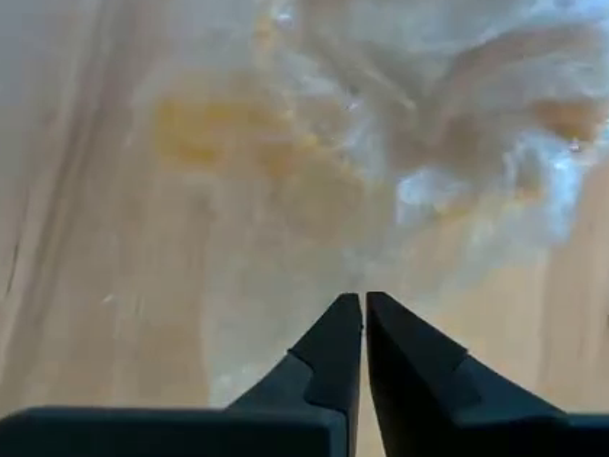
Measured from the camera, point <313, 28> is 0.21 m away.
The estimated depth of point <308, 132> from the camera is 0.20 m.
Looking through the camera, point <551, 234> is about 0.21 m away.
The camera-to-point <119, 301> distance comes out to 0.18 m.
